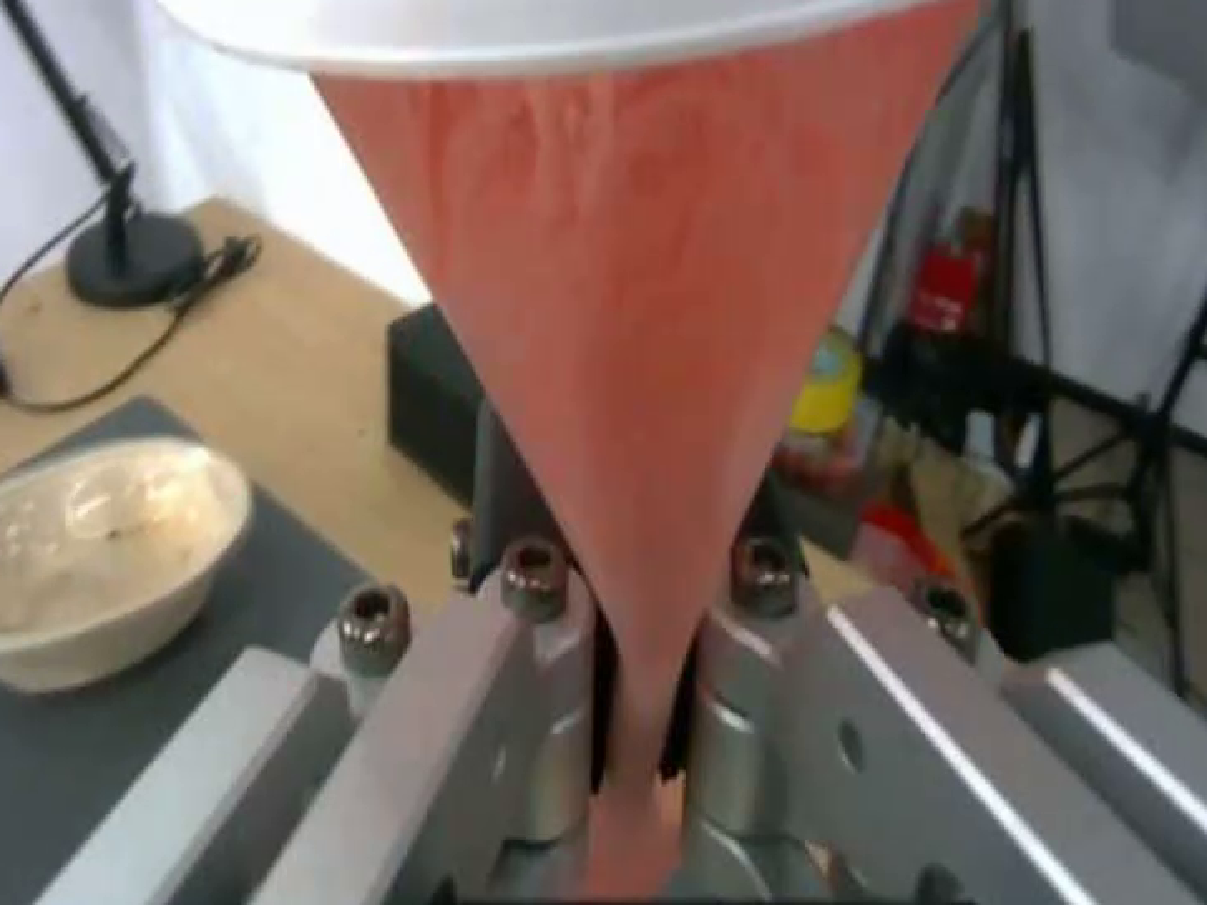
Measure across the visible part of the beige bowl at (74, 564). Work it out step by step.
Real size ~ 14.2 cm
Endpoints: (33, 467), (119, 668)
Apparent size = sqrt((119 - 33)**2 + (668 - 467)**2) = 219 px
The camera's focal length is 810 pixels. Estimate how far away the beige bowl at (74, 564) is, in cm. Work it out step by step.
Distance = focal length * real size / apparent size = 810 * 14.2 / 219 = 52.5 cm
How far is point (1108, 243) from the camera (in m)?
2.37
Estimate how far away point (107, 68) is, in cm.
107.3
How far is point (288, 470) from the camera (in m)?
0.71
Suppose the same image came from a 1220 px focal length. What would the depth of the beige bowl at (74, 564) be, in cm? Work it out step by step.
Distance = focal length * real size / apparent size = 1220 * 14.2 / 219 = 79.1 cm
